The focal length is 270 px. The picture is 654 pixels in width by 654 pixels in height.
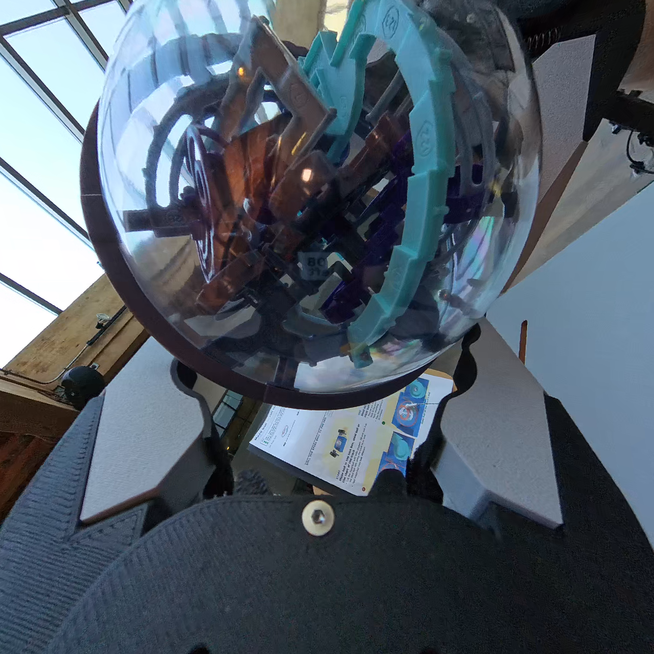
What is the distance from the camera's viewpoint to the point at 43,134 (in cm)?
288.2

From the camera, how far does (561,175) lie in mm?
114

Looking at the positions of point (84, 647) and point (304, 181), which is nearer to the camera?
point (84, 647)

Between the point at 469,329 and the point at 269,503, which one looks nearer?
the point at 269,503

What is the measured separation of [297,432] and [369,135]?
623 mm

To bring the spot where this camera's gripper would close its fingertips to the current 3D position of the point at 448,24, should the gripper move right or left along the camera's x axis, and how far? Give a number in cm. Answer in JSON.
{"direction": "right", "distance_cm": 3.3}

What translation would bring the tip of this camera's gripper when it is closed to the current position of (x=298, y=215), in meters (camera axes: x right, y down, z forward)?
(-0.008, -0.017, -0.075)

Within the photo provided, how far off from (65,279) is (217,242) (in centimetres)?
430.5

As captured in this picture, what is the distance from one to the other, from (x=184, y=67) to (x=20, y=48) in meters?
4.721

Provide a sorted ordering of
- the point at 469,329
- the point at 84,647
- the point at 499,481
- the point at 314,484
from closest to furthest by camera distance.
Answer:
the point at 84,647, the point at 499,481, the point at 469,329, the point at 314,484

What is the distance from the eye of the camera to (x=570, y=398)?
47.7cm

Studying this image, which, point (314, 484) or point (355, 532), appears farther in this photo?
point (314, 484)

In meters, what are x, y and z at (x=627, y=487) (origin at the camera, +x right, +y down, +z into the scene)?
(0.382, 0.203, 0.348)

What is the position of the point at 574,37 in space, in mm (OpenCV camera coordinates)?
(101, -118, 112)

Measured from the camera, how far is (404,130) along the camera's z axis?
0.239 ft

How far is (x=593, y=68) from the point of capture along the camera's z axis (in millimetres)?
109

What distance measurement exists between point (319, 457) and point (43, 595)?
576mm

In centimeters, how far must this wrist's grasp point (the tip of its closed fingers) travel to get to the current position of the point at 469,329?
7.3

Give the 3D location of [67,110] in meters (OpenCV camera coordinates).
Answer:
(-2.798, -2.332, 2.956)

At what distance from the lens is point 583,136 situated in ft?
0.364

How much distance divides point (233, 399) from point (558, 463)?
17.081ft

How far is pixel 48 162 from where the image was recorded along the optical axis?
2.932 metres

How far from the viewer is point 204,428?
0.233ft

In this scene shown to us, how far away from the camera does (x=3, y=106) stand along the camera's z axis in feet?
8.624

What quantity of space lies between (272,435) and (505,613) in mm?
683

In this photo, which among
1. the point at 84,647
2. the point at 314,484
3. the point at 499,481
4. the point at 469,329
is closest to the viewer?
the point at 84,647

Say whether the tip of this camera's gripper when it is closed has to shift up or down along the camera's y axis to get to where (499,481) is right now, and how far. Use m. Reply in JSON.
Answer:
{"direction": "down", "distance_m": 0.048}
